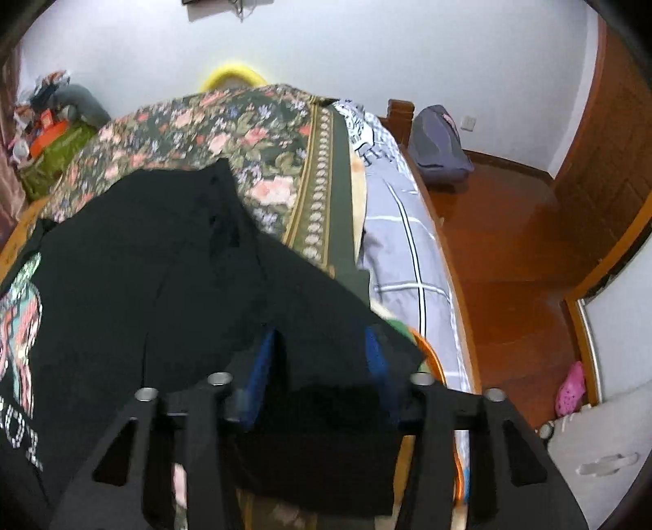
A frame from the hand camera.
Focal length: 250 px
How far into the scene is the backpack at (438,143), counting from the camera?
The camera is 92.4 centimetres from the backpack at (438,143).

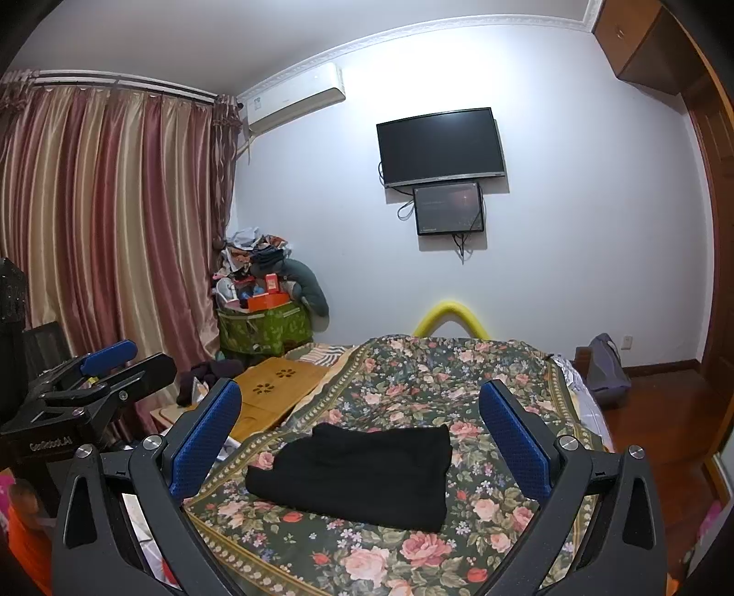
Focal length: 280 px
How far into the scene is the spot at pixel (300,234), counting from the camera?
The camera is 201.8 centimetres from the spot at pixel (300,234).

